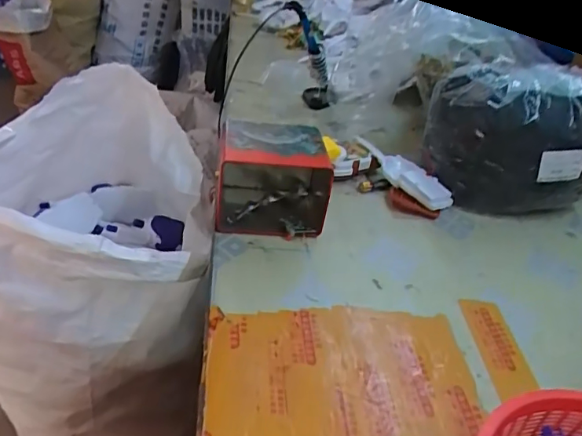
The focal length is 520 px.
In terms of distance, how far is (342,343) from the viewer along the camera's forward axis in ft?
1.520

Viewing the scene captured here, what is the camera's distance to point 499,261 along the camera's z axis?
0.595 meters

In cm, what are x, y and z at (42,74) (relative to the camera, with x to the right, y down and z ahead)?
(-79.2, -45.7, 164.6)

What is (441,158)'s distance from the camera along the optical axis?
0.696 meters

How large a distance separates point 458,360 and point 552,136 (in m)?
0.316

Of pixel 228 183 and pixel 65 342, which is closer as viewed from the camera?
pixel 65 342

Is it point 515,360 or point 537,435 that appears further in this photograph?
point 515,360

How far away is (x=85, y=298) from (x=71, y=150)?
0.889 ft

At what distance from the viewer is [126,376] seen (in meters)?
0.628

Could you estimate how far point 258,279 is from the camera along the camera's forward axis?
0.545 metres

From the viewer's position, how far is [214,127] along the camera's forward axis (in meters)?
1.868

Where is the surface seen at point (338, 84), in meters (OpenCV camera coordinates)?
(0.087, -0.243, 0.942)

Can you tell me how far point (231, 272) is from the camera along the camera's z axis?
543 mm

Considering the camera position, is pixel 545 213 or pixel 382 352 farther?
pixel 545 213

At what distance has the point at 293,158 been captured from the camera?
541 mm

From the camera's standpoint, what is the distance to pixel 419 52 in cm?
80.8

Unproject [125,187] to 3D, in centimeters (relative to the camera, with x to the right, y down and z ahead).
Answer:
(-26.0, -4.9, 81.1)

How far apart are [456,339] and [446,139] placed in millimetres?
309

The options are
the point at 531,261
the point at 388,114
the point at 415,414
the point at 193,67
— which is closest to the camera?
the point at 415,414

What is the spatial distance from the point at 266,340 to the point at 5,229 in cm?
27.5

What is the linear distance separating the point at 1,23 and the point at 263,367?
1.606 metres

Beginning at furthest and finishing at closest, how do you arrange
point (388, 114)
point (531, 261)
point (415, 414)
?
point (388, 114) → point (531, 261) → point (415, 414)

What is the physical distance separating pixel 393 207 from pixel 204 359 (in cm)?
35.3
